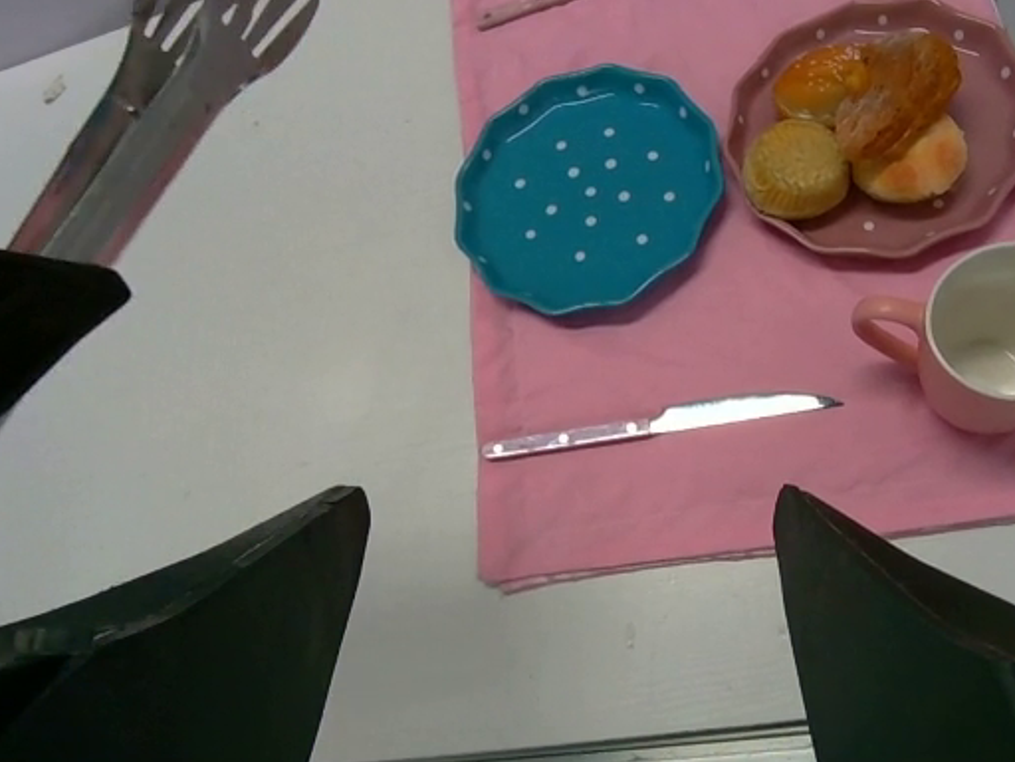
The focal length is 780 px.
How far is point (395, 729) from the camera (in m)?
0.50
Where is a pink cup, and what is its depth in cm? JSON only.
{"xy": [1008, 340], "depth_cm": 43.6}
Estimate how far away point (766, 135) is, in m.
0.49
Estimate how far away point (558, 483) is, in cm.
51.2
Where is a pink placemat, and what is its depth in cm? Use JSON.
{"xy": [760, 471], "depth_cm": 48.0}
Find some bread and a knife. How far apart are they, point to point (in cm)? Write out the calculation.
Bread: pixel (797, 165), depth ≈ 47.9 cm
Knife: pixel (651, 423), depth ≈ 50.7 cm
Gap across the image ≈ 18.3 cm
Depth gap = 50.7 - 47.9 = 2.8 cm
Straight-line distance = sqrt(gap across the image^2 + depth gap^2) = sqrt(18.3^2 + 2.8^2) = 18.5 cm
